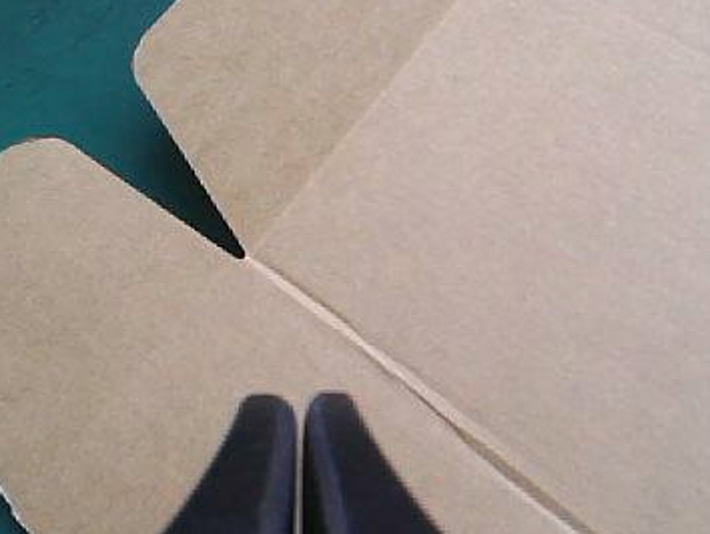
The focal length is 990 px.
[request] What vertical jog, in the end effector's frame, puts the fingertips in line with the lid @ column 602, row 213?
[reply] down by 3.3 centimeters
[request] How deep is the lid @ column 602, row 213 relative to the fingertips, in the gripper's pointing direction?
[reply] 17.0 centimeters
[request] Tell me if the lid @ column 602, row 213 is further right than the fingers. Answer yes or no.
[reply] yes
